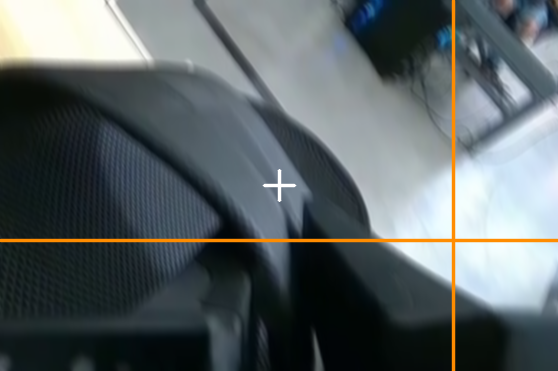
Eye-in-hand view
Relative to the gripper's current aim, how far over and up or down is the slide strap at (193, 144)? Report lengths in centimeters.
2.0 centimetres left, 2.4 centimetres up
